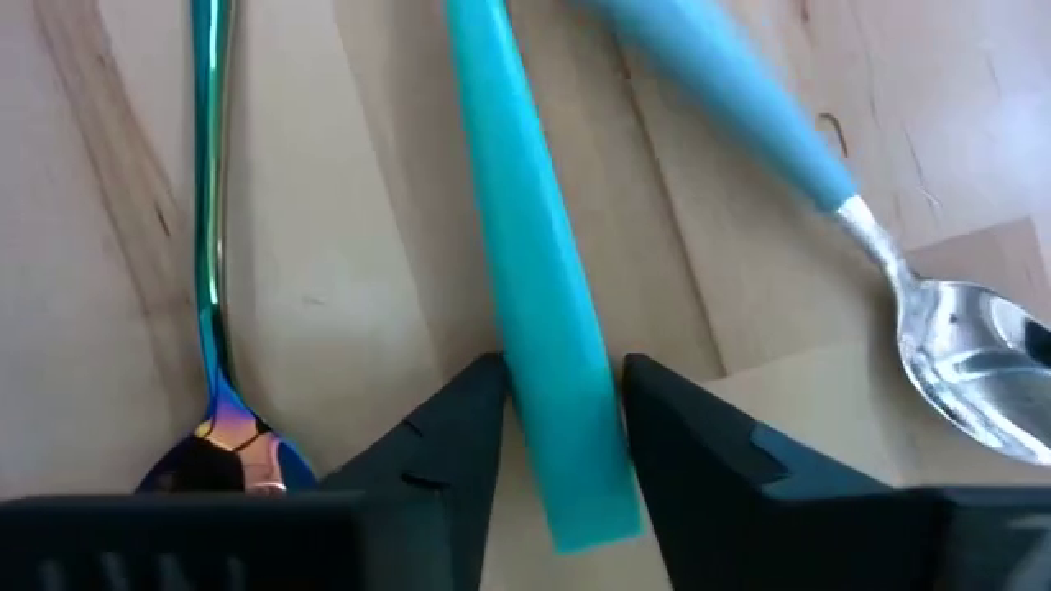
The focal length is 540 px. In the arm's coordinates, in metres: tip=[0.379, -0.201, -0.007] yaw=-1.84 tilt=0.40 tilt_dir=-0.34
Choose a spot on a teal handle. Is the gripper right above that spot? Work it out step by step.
Teal handle: at (559, 412)
Going straight down, the gripper lands at: (575, 387)
Offset right in the image ≈ -0.005 m
Offset up in the image ≈ -0.001 m
Image right, in the arm's axes = (cos(yaw), sin(yaw)) = (cos(-1.84), sin(-1.84)) = (-0.266, -0.964)
Image up, in the arm's axes = (-sin(yaw), cos(yaw)) = (0.964, -0.266)
Move = offset right · image right + offset up · image up = -0.005 · (-0.266, -0.964) + (-0.001) · (0.964, -0.266) = (0.000, 0.005) m
New position = tip + move = (0.379, -0.201) + (0.000, 0.005) = (0.379, -0.196) m
Length of the move = √(0.000² + 0.005²) = 0.005 m
Lined up (within 0.02 m)? 0.005 < 0.02, so yes
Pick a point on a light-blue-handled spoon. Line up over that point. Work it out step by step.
Light-blue-handled spoon: at (739, 99)
Going straight down, the gripper lands at: (575, 387)
Offset right in the image ≈ 0.029 m
Offset up in the image ≈ 0.055 m
Image right, in the arm's axes = (cos(yaw), sin(yaw)) = (cos(-1.84), sin(-1.84)) = (-0.266, -0.964)
Image up, in the arm's axes = (-sin(yaw), cos(yaw)) = (0.964, -0.266)
Move = offset right · image right + offset up · image up = 0.029 · (-0.266, -0.964) + 0.055 · (0.964, -0.266) = (0.045, -0.043) m
New position = tip + move = (0.379, -0.201) + (0.045, -0.043) = (0.424, -0.244) m
Length of the move = √(0.045² + (-0.043)²) = 0.062 m
Lined up before the move (within 0.02 m)? 0.062 ≥ 0.02, so no
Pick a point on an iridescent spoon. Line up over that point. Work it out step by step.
Iridescent spoon: at (211, 247)
Going straight down, the gripper lands at: (575, 387)
Offset right in the image ≈ -0.068 m
Offset up in the image ≈ 0.027 m
Image right, in the arm's axes = (cos(yaw), sin(yaw)) = (cos(-1.84), sin(-1.84)) = (-0.266, -0.964)
Image up, in the arm's axes = (-sin(yaw), cos(yaw)) = (0.964, -0.266)
Move = offset right · image right + offset up · image up = -0.068 · (-0.266, -0.964) + 0.027 · (0.964, -0.266) = (0.044, 0.058) m
New position = tip + move = (0.379, -0.201) + (0.044, 0.058) = (0.423, -0.143) m
Length of the move = √(0.044² + 0.058²) = 0.073 m
Lined up before the move (within 0.02 m)? 0.073 ≥ 0.02, so no
